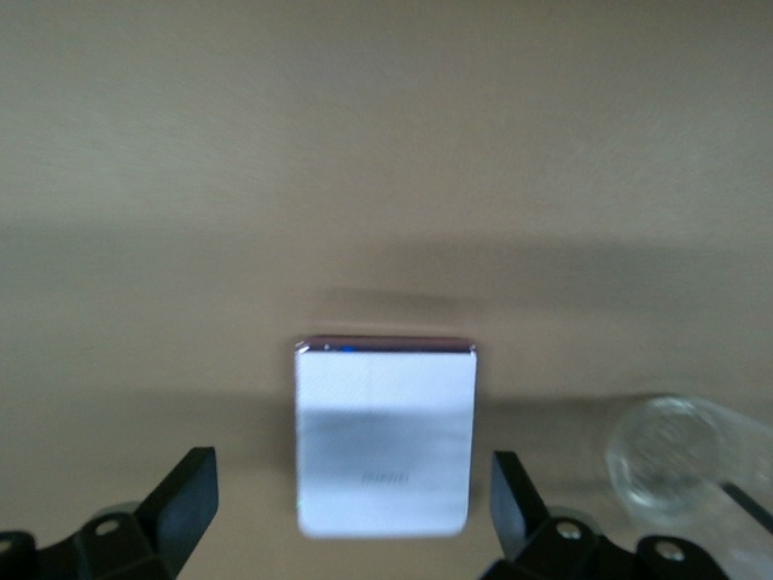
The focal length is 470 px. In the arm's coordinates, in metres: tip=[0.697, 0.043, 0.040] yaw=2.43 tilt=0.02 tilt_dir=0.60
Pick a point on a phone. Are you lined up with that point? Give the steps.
Phone: at (384, 404)
Where the gripper would land: (363, 420)
Error right in the picture ≈ 0.009 m
Error up in the picture ≈ 0.006 m
Picture right, in the arm's axes = (cos(yaw), sin(yaw)) = (cos(2.43), sin(2.43)) = (-0.757, 0.653)
Picture up, in the arm's axes = (-sin(yaw), cos(yaw)) = (-0.653, -0.757)
Move = error right × picture right + error up × picture up = 0.009 × (-0.757, 0.653) + 0.006 × (-0.653, -0.757) = (-0.011, 0.001) m
Target = tip + move = (0.697, 0.043) + (-0.011, 0.001) = (0.686, 0.044) m
Length of the move = √((-0.011)² + 0.001²) = 0.011 m
Lined up (within 0.02 m)? 0.011 < 0.02, so yes
